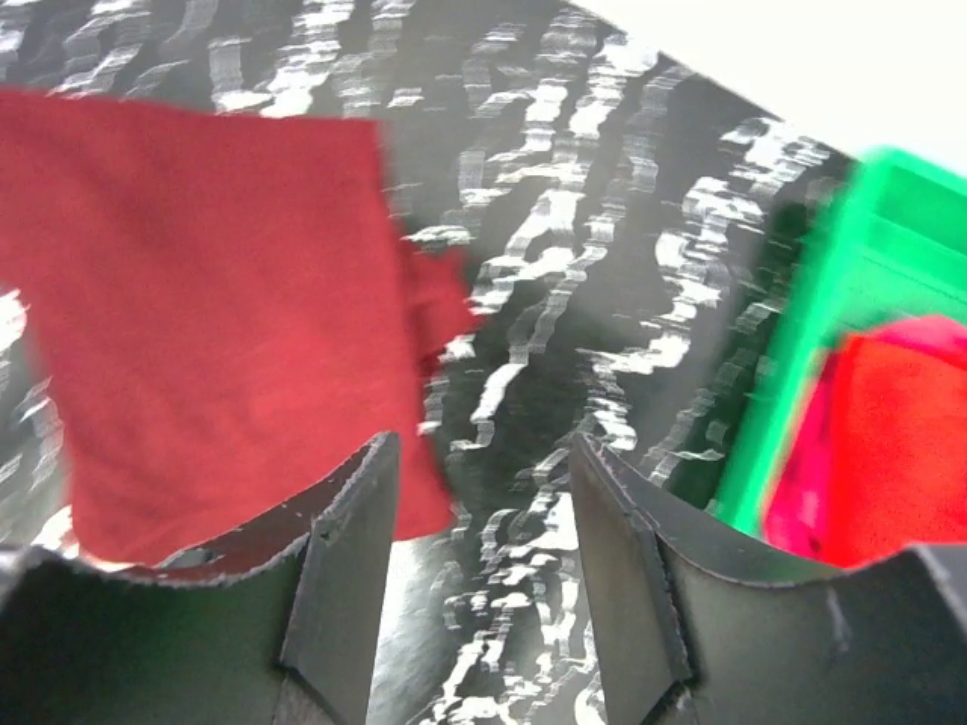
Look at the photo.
[request] Check whether the cloth @ x=236, y=316 sits less than 0.1 metres away from the jaw tips. Write 1 for yes and 0 for no.
[reply] 0
